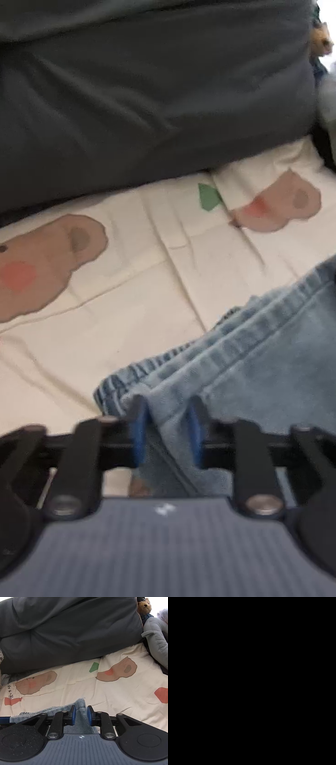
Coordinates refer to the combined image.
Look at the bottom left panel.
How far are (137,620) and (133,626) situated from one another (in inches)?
1.27

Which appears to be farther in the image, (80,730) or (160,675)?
(160,675)

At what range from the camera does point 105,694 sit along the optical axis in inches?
11.03

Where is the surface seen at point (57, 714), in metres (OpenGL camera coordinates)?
(-0.025, -0.032, -0.085)

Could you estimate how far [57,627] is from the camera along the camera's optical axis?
0.936 ft

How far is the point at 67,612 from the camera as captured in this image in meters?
0.25

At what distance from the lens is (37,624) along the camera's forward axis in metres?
0.27

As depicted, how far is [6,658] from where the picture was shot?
303 mm

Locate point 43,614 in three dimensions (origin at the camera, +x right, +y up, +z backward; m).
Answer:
(-0.138, 0.230, -0.250)

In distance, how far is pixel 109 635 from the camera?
0.29m

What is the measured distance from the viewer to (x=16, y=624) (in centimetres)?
24.8

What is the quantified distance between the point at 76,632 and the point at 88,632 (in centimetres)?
4.0

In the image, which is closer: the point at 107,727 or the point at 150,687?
the point at 107,727

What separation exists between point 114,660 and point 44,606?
32.0 centimetres

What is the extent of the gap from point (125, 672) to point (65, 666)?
0.23 metres

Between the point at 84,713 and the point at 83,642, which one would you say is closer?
the point at 84,713

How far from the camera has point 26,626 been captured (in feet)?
0.86

